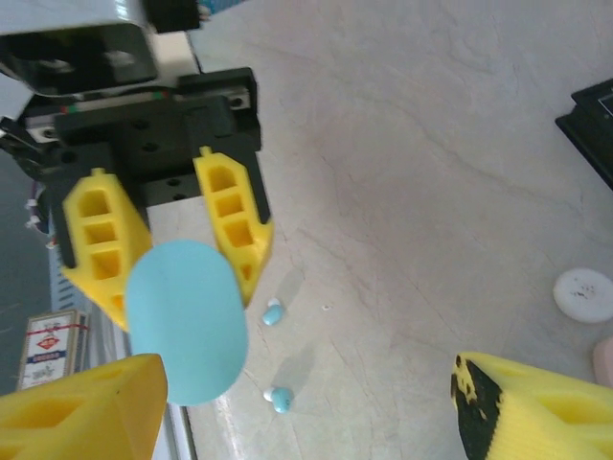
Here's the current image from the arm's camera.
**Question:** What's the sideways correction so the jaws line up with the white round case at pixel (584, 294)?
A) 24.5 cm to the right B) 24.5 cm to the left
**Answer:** A

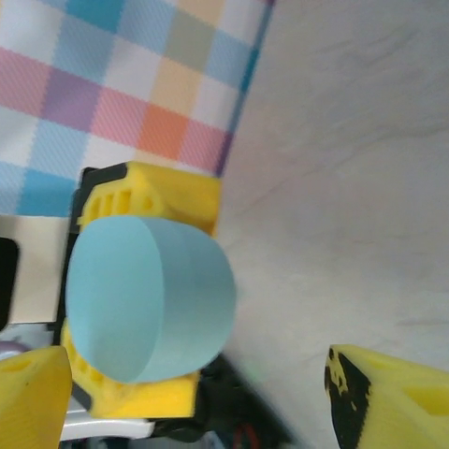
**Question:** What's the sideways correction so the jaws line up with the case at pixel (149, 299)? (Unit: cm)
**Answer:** 1.0 cm to the left

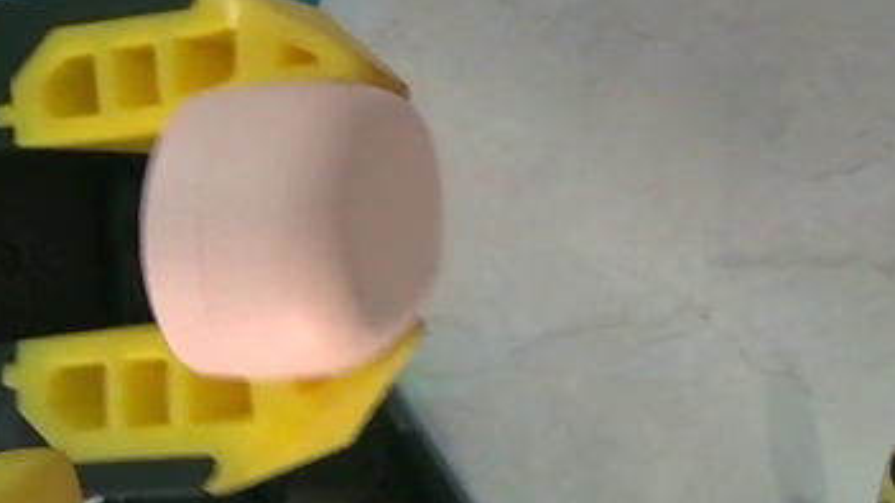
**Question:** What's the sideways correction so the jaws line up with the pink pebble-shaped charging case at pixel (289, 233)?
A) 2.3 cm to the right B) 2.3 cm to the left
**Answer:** B

